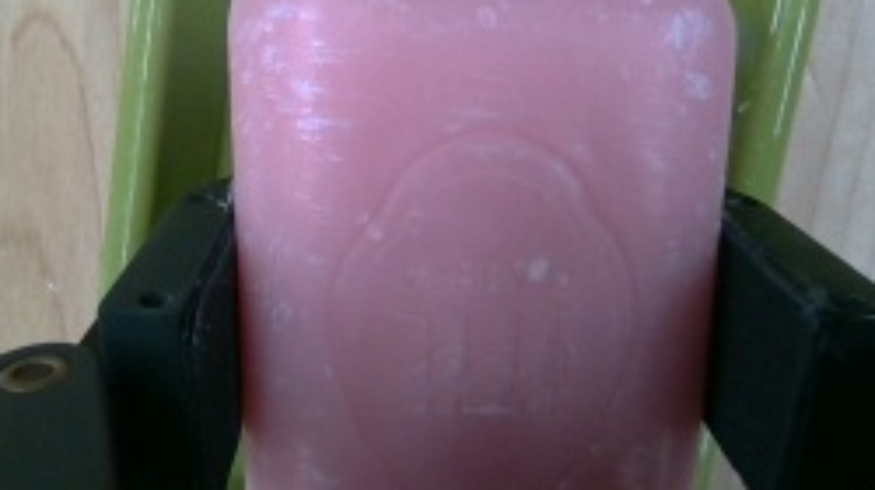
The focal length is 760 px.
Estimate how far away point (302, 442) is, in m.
0.078
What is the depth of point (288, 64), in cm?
7.2
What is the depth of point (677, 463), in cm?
8.0
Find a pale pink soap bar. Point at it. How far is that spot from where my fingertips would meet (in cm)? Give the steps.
Where the fingertips would meet: pixel (450, 274), depth ≈ 11.4 cm
Pale pink soap bar: pixel (481, 96), depth ≈ 7.1 cm
Forward = object depth - fingertip depth = 7.1 - 11.4 = -4.3 cm
Right of the fingertips ≈ -0.1 cm
Down from the fingertips ≈ -1.9 cm
Straight-line distance = sqrt(forward^2 + right^2 + down^2) = sqrt((-4.3)^2 + (-0.1)^2 + (-1.9)^2) = 4.7 cm
